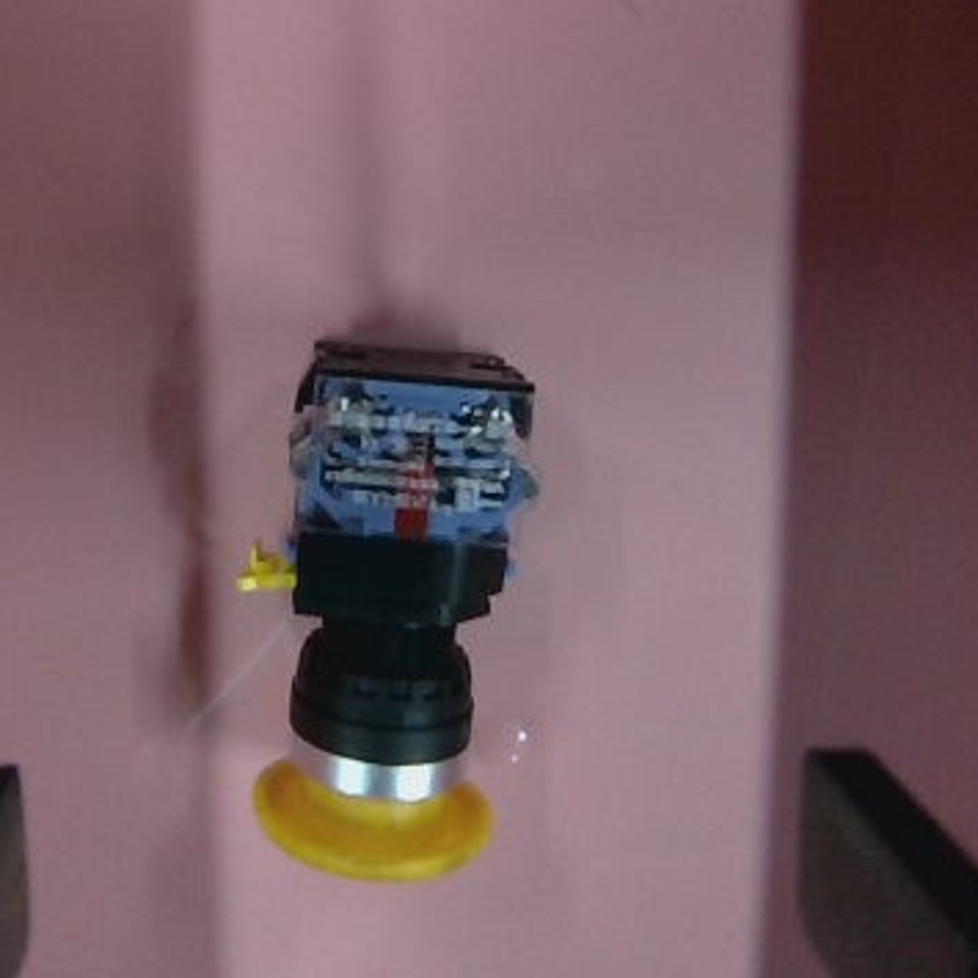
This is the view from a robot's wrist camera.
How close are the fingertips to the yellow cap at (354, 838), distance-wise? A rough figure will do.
4 cm, roughly.
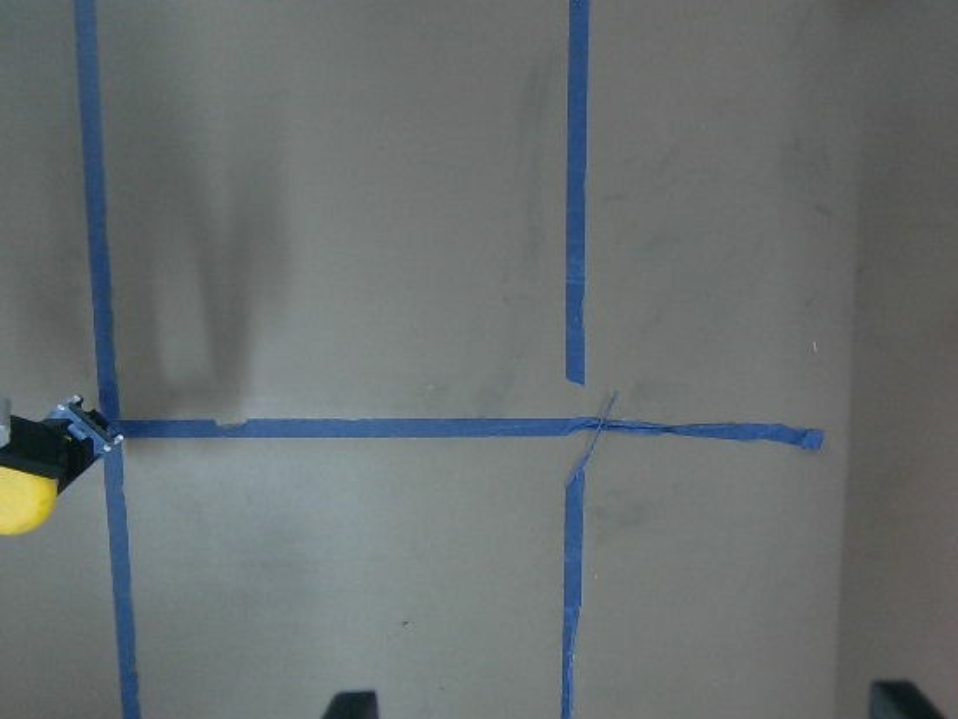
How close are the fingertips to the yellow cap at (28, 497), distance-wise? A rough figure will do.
30 cm, roughly.
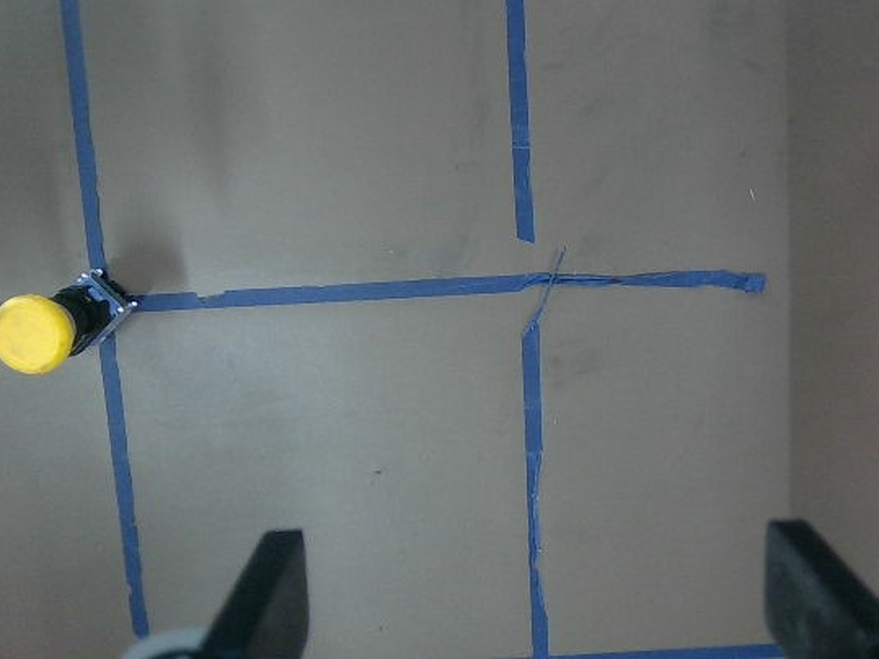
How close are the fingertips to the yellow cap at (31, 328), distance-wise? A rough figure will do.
29 cm, roughly.
